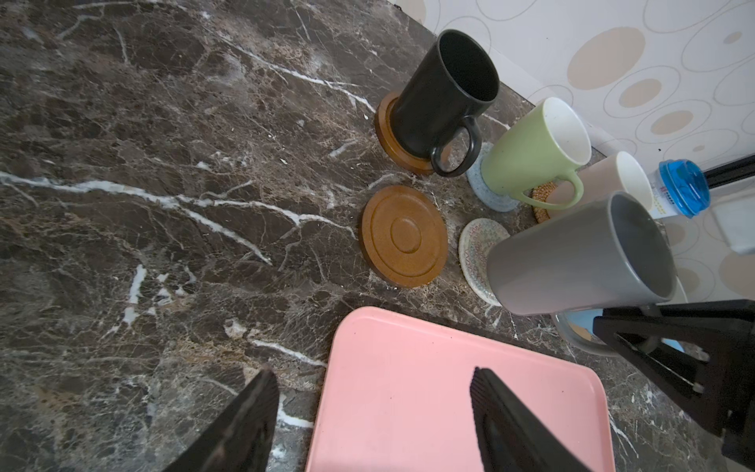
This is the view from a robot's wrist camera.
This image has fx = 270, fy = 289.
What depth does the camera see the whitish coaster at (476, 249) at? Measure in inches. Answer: About 13.1 inches.
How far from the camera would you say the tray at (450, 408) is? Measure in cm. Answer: It's about 26.4 centimeters away.
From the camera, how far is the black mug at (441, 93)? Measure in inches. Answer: Around 10.0 inches.
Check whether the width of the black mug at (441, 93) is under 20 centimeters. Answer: yes
